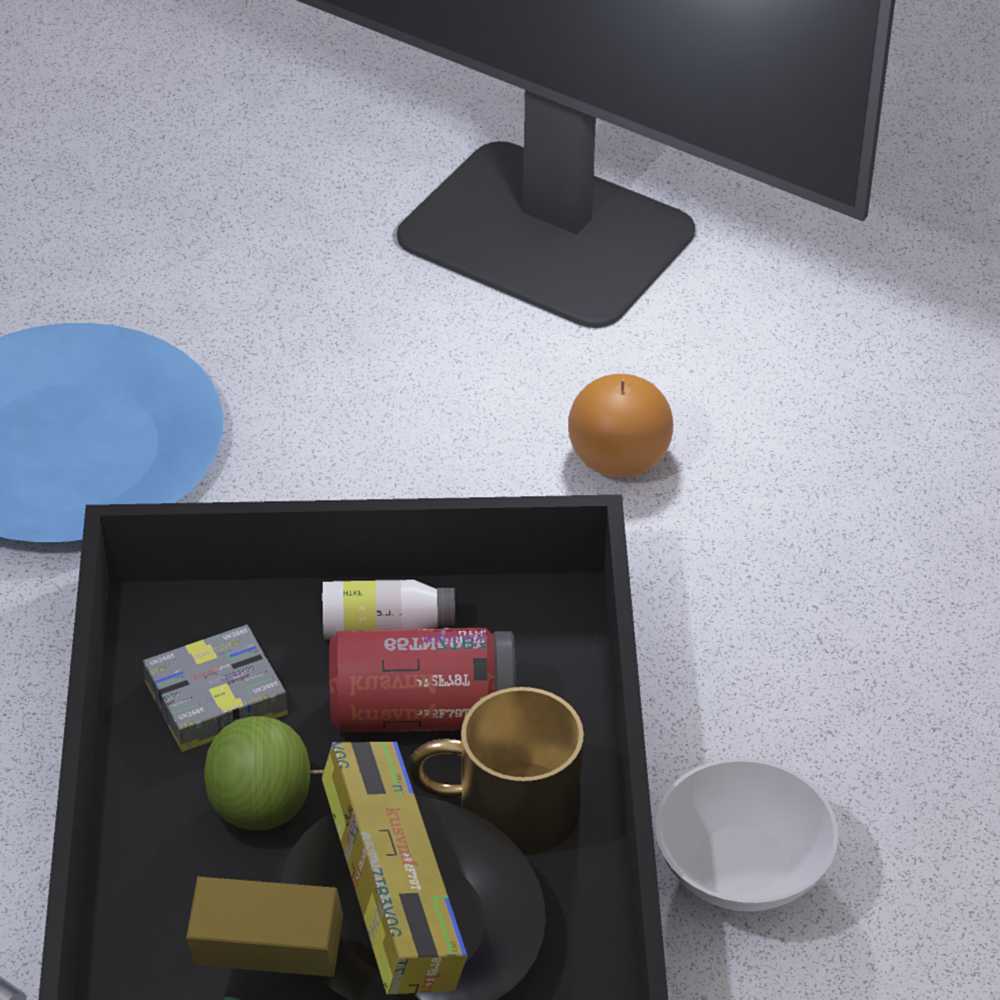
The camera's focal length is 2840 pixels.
> In this picture, how far from the camera is the jar at 415,677?
a. 2.0 m b. 0.7 m c. 0.4 m d. 1.2 m
a.
> farther from camera: the point at 635,35 or the box at 393,868?
a. the box at 393,868 b. the point at 635,35
b.
> please estimate depth for the point at 204,865
a. 2.0 m b. 6.9 m c. 3.7 m d. 1.1 m
a.
> Tell me the distance from the viewpoint to the point at 5,138.
a. 2.5 m b. 1.3 m c. 0.7 m
a.
> Is the point at 288,507 at less than 1.1 m from the camera?
a. Yes b. No
b.
